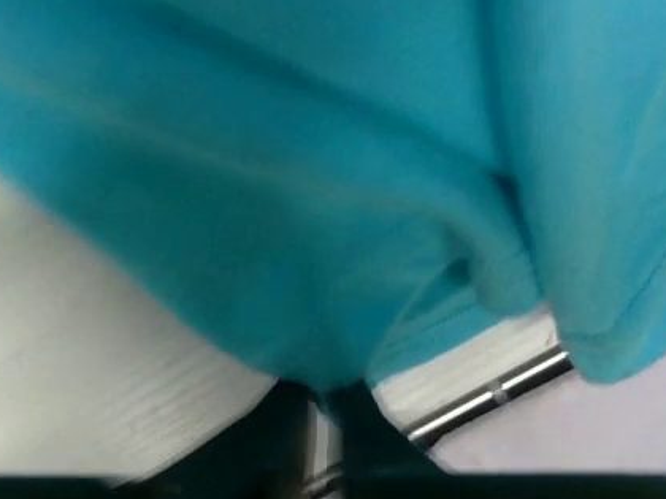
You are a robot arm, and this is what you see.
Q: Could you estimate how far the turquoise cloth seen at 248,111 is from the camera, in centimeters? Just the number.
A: 9.0
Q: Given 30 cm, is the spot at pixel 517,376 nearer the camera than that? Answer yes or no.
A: yes
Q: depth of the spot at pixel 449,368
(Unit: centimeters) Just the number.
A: 16.2
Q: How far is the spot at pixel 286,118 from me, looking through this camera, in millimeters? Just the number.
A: 92
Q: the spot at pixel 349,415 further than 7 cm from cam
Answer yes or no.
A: yes
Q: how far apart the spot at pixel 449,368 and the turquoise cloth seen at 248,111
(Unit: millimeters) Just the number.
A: 98
